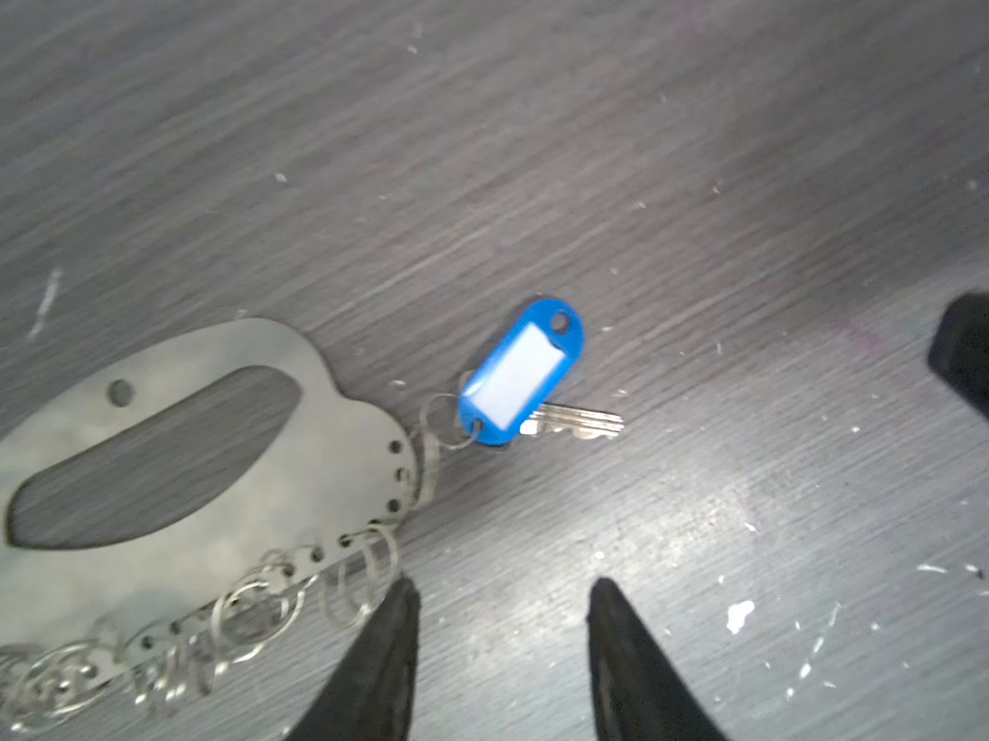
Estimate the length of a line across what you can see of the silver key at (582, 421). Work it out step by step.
True size ≈ 3.1 cm
Edge pixels: (529, 418), (624, 425)
Size in pixels = √((624 − 529)² + (425 − 418)²) = 95 px
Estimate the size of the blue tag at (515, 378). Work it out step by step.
True size ≈ 4.6 cm
Edge pixels: (476, 426), (573, 308)
Size in pixels = √((573 − 476)² + (426 − 308)²) = 153 px
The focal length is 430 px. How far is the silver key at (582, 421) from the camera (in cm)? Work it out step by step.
Distance = focal length × true size ÷ size in pixels = 430 × 3.1 ÷ 95 = 14.0 cm
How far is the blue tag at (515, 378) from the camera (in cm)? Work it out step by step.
Distance = focal length × true size ÷ size in pixels = 430 × 4.6 ÷ 153 = 12.9 cm
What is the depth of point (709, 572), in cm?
14.1
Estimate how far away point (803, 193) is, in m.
0.138
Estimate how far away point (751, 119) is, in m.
0.138
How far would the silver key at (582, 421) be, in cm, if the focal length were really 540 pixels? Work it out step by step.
Distance = focal length × true size ÷ size in pixels = 540 × 3.1 ÷ 95 = 17.6 cm
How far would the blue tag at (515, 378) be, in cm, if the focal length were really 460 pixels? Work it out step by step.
Distance = focal length × true size ÷ size in pixels = 460 × 4.6 ÷ 153 = 13.8 cm
